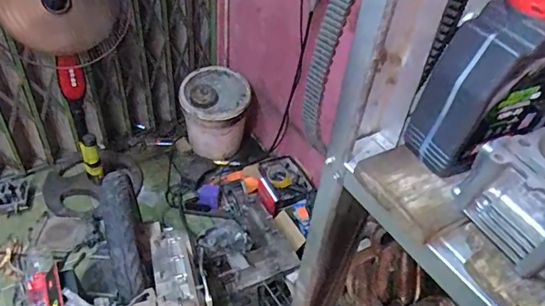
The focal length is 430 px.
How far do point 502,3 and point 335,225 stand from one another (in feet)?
1.058

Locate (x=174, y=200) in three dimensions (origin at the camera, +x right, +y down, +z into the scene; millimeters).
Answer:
(-421, 202, 1821)

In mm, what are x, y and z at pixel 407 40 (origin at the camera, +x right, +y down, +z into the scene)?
(134, -113, 451)

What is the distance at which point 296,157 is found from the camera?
182.0 cm

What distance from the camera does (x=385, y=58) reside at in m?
0.454

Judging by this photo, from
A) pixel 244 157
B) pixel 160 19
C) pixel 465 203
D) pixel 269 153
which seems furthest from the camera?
pixel 244 157

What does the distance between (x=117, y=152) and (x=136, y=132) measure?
0.691ft

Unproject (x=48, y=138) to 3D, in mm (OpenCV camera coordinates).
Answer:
(-991, -62, 1844)

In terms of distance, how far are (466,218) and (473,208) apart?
14 millimetres

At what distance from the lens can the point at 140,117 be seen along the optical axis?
202.4cm

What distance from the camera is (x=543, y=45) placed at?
1.182 feet

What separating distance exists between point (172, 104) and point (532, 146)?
5.899ft

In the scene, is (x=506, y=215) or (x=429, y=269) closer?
(x=506, y=215)

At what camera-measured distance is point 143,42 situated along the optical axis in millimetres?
1669

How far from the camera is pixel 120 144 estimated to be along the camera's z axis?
195.2 centimetres

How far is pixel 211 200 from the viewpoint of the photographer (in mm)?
1727

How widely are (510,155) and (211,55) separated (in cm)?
166.3

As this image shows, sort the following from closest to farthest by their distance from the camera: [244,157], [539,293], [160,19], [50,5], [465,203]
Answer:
[539,293] → [465,203] → [50,5] → [160,19] → [244,157]

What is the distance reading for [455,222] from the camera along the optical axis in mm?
419

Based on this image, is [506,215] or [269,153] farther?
[269,153]

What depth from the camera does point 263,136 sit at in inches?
77.61

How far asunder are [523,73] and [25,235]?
168.6 centimetres

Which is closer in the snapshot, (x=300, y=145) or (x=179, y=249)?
(x=179, y=249)
